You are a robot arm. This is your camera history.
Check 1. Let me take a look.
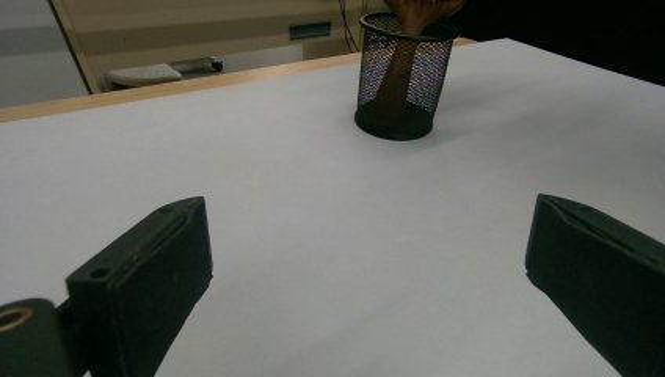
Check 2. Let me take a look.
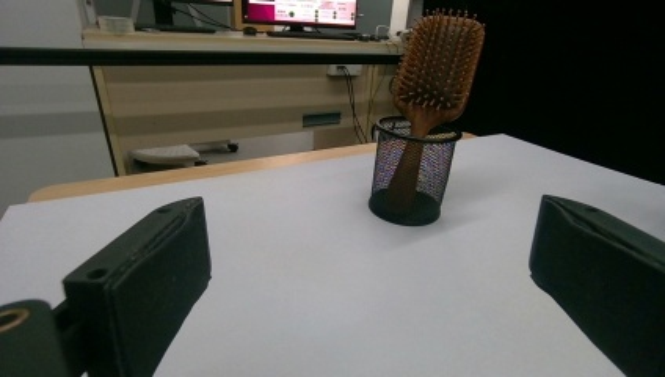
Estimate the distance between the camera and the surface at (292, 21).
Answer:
173.9 cm
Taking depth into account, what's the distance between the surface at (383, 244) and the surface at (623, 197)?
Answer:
37.2 cm
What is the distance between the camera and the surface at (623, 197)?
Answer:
45.9 cm
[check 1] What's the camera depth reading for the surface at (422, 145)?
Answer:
32.8 cm
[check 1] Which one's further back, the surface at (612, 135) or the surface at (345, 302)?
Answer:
The surface at (612, 135)
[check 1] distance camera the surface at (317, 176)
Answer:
28.3 cm
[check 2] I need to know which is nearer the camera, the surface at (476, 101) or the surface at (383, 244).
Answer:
The surface at (383, 244)
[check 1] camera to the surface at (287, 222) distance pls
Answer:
24.0 cm
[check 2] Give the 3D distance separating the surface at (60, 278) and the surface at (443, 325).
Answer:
29.2 cm
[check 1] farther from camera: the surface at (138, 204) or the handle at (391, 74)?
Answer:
The handle at (391, 74)
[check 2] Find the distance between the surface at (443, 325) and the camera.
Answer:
24.1 cm
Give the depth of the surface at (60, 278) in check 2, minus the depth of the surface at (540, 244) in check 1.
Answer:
17.9 cm
